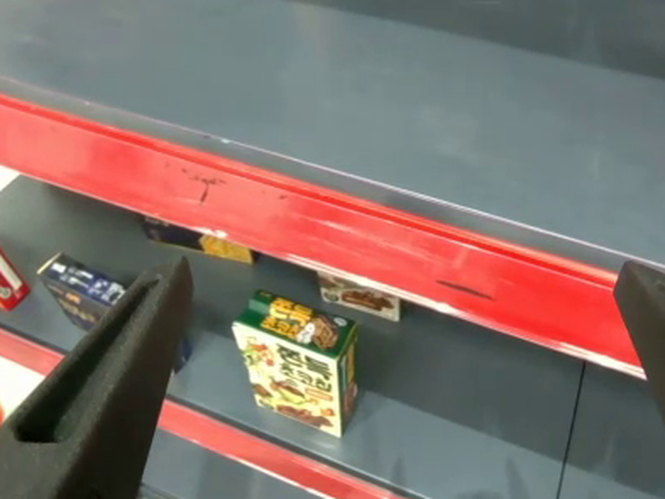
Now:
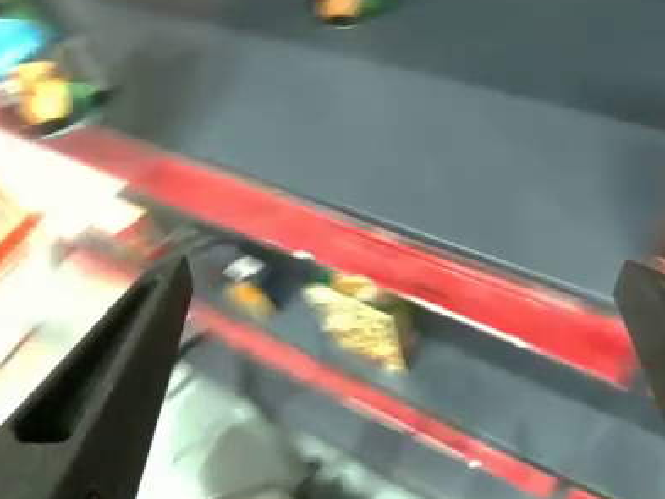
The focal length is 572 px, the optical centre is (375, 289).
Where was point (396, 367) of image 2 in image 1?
[338, 431]
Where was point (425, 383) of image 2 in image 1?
[368, 447]
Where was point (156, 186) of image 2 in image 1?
[50, 163]
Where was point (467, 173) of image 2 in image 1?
[503, 140]
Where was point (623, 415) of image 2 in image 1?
[597, 469]
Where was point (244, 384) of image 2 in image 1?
hidden
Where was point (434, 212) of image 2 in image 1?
[470, 183]
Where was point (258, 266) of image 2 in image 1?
hidden
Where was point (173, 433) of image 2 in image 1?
out of view
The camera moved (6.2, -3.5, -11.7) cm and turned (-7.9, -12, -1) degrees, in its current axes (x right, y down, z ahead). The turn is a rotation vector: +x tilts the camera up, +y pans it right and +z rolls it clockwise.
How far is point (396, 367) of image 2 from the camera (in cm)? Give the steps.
Same point in image 1: (338, 431)
Lens distortion: small
With the camera's turn undone = (338, 431) rotated by (7.9, 12, 1) degrees = (456, 350)
Shift in x = 456 - 396 = 60 px
Pixels from centre = 456 - 375 = 81 px
Depth = (focal length * move right - pixels from centre * move ahead) / shift = (572 * 6.2 - 81 * (-11.7)) / 60 = (3546.4 - (-947.7)) / 60 = 4494.1 / 60 = 74.9 cm
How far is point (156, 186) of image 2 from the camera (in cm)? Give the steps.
Same point in image 1: (50, 163)
Lens distortion: small
With the camera's turn undone = (50, 163) rotated by (7.9, 12, 1) degrees = (187, 88)
Shift in y = 88 - 186 = -98 px
Pixels from centre = 88 - 289 = -201 px
Depth = (focal length * move down - pixels from centre * move ahead) / shift = (572 * (-3.5) - (-201) * (-11.7)) / (-98) = (-2002 - 2351.7) / (-98) = -4353.7 / (-98) = 44.4 cm
